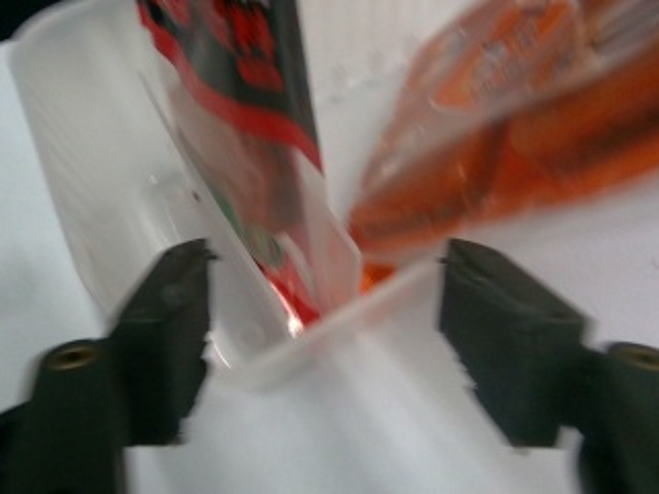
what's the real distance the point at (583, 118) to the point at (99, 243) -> About 20.3 centimeters.
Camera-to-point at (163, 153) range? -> About 22.2 centimeters.
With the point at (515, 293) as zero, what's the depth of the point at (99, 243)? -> About 13.3 centimeters.
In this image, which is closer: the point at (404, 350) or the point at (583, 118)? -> The point at (583, 118).
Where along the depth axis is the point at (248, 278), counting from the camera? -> About 20.2 centimeters.
